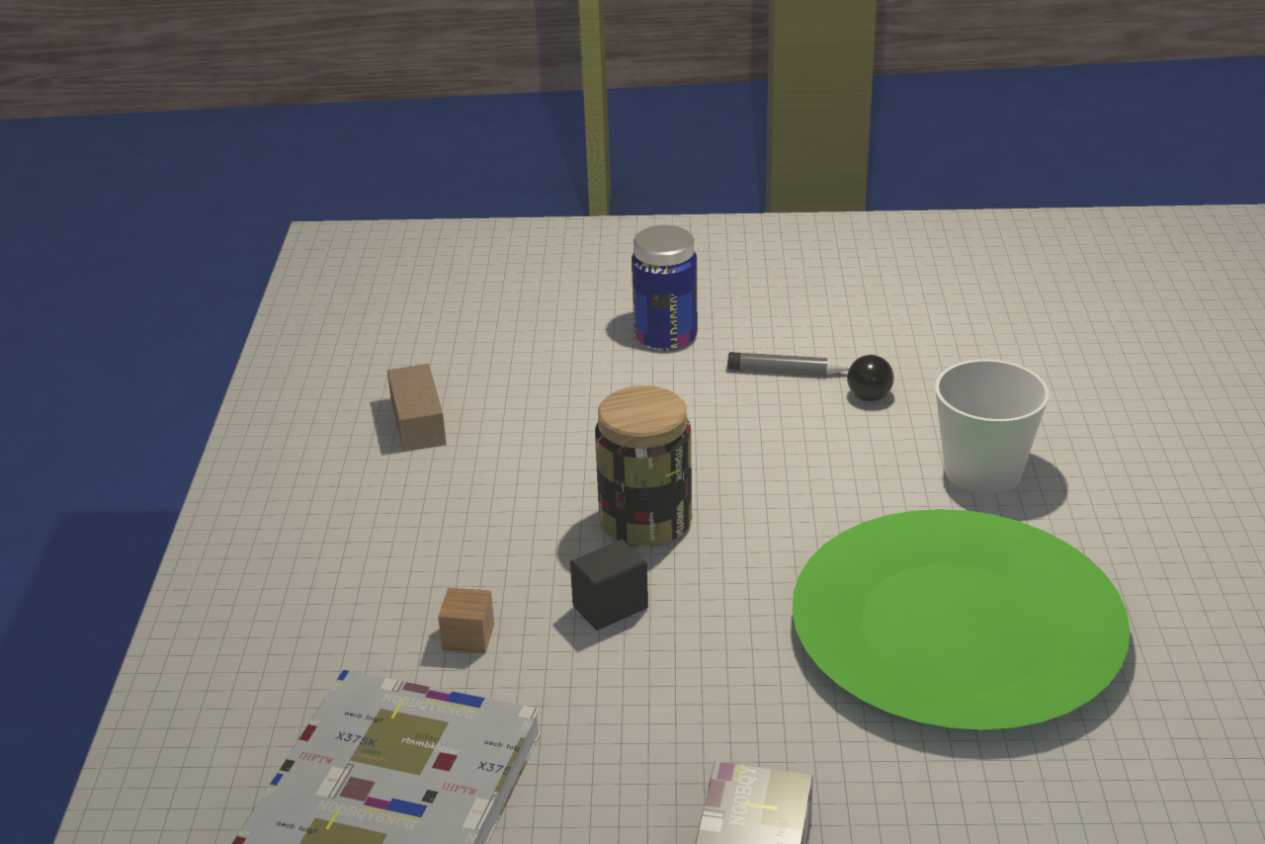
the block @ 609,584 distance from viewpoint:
4.2 ft
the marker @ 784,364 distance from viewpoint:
5.1 ft
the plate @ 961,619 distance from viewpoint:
4.2 ft
